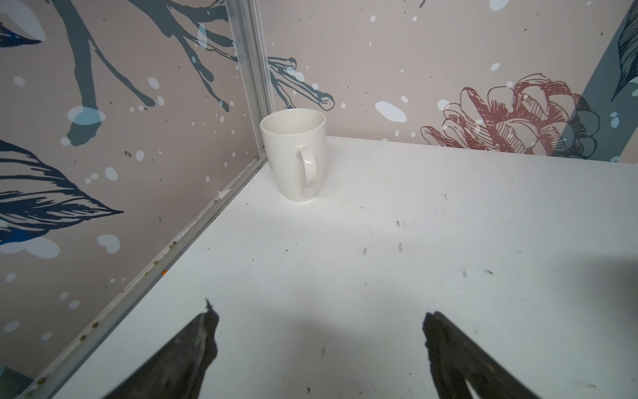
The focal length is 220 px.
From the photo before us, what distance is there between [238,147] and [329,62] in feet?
0.780

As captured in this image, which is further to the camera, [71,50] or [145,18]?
[145,18]

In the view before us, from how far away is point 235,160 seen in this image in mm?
459

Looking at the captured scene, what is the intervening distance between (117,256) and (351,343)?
290mm

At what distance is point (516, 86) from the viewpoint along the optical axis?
363 millimetres

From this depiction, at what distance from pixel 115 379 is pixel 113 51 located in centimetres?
29.7

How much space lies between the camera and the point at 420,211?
11.48 inches

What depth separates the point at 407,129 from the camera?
0.445m

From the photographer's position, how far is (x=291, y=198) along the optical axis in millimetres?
317

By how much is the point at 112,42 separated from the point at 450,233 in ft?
1.402

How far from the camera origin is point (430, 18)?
13.84 inches

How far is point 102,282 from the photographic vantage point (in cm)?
26.1

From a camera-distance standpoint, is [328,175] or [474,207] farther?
[328,175]

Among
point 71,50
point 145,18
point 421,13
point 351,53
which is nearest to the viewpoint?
point 71,50

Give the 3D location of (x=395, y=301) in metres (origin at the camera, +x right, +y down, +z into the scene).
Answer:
(0.072, 0.092, 0.206)

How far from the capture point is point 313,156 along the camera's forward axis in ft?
0.781

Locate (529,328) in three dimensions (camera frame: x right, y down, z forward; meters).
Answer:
(0.173, 0.102, 0.183)

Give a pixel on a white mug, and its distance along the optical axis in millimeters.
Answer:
[293, 155], 260 millimeters
